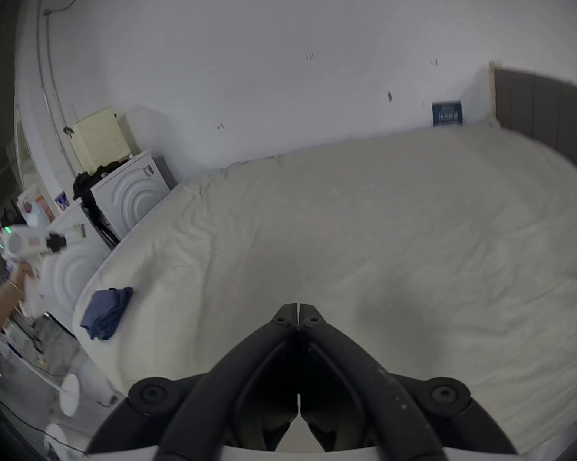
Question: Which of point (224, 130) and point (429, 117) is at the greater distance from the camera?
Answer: Point (224, 130)

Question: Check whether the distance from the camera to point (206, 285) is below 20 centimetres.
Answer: No

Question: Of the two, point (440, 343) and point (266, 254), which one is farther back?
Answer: Point (266, 254)

